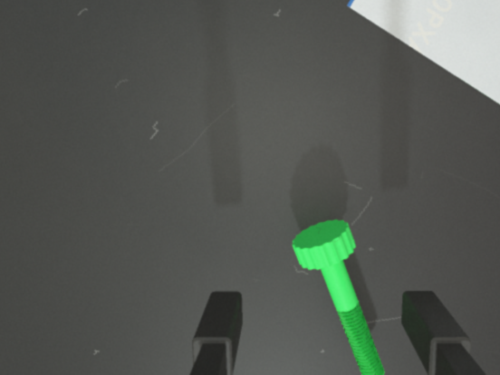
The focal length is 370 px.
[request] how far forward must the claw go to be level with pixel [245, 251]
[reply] about 22 millimetres
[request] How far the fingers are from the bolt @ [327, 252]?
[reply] about 16 millimetres
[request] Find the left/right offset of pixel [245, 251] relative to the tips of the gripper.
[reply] 25 millimetres left
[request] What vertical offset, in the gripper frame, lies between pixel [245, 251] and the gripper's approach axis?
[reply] 8 millimetres up
